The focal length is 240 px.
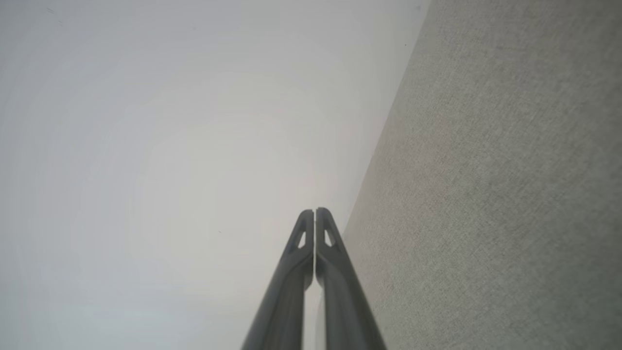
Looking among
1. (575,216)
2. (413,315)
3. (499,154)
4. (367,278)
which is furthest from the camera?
(367,278)

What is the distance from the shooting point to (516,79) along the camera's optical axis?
0.506ft

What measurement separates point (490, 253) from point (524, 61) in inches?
5.08

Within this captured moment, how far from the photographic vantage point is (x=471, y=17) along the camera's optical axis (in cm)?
21.2

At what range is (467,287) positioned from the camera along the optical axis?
0.17m

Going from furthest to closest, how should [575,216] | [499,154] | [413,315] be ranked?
[413,315]
[499,154]
[575,216]

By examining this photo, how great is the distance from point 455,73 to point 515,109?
0.09 m

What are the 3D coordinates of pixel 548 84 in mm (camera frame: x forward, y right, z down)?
(132, 138, -53)

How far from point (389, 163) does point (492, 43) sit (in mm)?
181

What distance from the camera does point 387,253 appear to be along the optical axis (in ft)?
0.96

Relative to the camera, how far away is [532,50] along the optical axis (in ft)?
0.47

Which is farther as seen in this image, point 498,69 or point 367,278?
point 367,278

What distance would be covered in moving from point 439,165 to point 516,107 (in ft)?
0.26

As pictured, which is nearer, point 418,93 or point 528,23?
point 528,23

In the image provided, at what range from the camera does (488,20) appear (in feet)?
0.62

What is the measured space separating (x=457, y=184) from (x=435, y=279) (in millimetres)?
84

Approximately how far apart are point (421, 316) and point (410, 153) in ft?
0.55

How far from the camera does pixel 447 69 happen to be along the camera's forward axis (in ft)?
0.77

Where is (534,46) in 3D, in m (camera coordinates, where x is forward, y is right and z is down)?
(0.144, 0.142, -0.081)

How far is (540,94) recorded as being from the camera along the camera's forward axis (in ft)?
0.45

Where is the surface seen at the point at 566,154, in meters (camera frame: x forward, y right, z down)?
(0.119, 0.134, -0.010)

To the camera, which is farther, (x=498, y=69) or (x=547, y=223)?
(x=498, y=69)

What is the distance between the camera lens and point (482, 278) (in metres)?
0.16
